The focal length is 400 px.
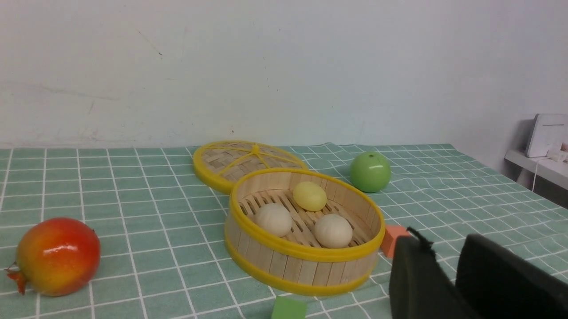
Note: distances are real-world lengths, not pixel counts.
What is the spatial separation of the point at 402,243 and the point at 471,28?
1071 mm

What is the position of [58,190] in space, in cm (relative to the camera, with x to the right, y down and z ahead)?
(-33.0, 3.7, 58.4)

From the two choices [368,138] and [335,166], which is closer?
[335,166]

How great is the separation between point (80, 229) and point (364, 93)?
716 mm

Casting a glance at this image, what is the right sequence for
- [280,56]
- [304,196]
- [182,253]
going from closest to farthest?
1. [182,253]
2. [304,196]
3. [280,56]

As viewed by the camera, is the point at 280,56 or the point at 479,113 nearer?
the point at 280,56

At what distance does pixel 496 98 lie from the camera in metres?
1.19

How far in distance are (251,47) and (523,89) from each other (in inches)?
35.75

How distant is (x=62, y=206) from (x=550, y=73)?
1.37 meters

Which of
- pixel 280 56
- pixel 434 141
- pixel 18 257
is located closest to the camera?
pixel 18 257

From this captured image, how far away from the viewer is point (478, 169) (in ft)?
3.48

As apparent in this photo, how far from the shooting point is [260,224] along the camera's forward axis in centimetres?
51.2

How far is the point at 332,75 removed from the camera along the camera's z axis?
0.90m

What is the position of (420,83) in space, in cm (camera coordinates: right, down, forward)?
(34.2, -20.7, 102.7)

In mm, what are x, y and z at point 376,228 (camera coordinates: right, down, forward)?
(128, 90, 566)

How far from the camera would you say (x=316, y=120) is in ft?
3.07

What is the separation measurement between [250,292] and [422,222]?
0.38 m

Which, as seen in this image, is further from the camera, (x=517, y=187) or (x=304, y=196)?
(x=517, y=187)

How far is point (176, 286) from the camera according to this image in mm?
457

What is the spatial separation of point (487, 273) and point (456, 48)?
3.459 ft

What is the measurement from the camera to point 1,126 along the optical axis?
0.65m

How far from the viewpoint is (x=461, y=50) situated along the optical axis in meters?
1.04

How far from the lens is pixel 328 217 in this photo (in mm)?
554
